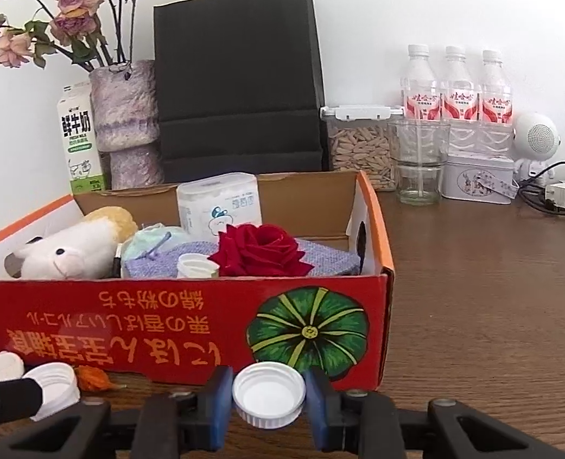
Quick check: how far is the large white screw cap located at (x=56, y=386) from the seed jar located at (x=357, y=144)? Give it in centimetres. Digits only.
48.6
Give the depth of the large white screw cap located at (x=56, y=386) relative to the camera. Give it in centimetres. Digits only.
19.2
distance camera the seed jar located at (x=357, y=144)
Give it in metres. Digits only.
0.561
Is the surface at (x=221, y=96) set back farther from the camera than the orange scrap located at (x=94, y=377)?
Yep.
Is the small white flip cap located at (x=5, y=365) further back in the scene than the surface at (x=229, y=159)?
Nope.
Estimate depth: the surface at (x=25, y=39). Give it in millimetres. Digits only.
508
